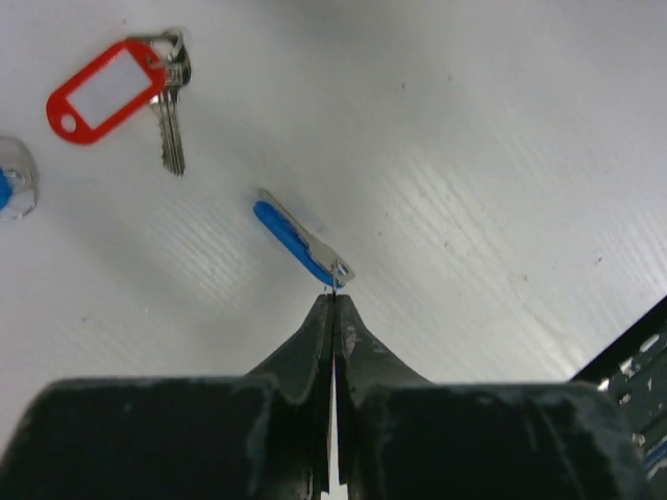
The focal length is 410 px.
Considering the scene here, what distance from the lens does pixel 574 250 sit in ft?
0.644

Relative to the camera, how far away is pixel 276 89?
6.36 inches

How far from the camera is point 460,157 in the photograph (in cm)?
17.8

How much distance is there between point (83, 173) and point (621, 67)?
0.233 meters

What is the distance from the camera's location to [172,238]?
0.550 feet

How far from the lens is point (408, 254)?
0.184m

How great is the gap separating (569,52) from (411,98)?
0.074m

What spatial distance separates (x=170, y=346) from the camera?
177 millimetres

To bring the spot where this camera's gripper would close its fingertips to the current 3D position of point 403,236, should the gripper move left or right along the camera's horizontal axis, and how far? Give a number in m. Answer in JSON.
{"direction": "right", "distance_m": 0.031}

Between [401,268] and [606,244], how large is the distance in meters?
0.104

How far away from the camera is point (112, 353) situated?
0.570 feet

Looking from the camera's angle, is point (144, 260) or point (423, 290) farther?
point (423, 290)

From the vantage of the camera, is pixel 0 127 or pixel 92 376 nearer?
pixel 0 127

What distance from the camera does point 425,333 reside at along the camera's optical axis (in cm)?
19.4

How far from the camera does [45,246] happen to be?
0.161 metres

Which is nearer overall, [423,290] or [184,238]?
[184,238]

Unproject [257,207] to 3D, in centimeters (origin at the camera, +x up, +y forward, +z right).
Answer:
(1.7, 16.8, -3.4)

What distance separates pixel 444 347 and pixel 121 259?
15.0 cm

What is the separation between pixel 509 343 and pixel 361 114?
0.132m

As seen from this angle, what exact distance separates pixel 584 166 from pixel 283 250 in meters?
0.144

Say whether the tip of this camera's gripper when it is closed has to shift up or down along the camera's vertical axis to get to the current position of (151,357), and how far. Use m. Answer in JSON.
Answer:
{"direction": "down", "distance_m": 0.028}

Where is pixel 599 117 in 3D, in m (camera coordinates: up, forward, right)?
(0.060, 0.183, 0.119)

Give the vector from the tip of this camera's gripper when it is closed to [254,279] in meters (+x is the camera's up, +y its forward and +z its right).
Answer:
(0.006, 0.027, -0.034)

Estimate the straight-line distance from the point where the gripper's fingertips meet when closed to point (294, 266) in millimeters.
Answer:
35

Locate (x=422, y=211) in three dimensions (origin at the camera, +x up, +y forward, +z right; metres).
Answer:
(0.017, 0.181, 0.037)
